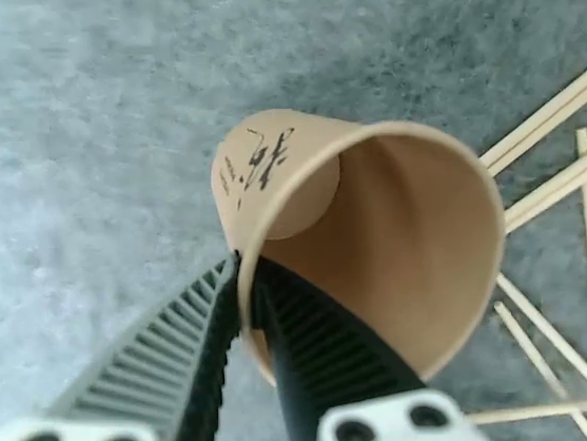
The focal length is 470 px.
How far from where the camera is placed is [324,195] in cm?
21.5

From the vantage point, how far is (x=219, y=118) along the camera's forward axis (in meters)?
0.206

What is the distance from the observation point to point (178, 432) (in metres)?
0.078

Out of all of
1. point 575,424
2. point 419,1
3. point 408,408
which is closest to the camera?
point 408,408

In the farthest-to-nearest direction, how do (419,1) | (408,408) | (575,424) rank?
(575,424) > (419,1) > (408,408)

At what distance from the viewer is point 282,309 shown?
0.352 feet

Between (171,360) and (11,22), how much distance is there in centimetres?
17.5

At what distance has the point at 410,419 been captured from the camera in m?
0.078

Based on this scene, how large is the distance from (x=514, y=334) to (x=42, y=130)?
0.785 feet

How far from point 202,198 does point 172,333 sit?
123mm

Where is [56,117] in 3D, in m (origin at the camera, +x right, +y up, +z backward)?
(-0.102, 0.044, -0.205)

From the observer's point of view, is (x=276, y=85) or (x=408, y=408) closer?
(x=408, y=408)

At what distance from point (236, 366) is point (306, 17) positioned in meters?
0.166

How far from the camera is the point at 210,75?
201 millimetres

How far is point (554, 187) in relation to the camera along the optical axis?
21.0 cm

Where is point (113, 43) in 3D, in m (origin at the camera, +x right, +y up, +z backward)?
(-0.075, 0.073, -0.197)

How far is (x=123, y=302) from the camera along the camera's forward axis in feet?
0.750

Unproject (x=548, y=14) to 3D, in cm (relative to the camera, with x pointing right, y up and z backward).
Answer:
(10.4, 8.4, -19.4)

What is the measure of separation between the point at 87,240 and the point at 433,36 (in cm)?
17.6

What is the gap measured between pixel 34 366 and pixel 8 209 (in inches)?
3.17

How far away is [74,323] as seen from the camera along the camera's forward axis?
0.759ft

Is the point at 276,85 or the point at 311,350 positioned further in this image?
the point at 276,85

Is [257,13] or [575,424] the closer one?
[257,13]
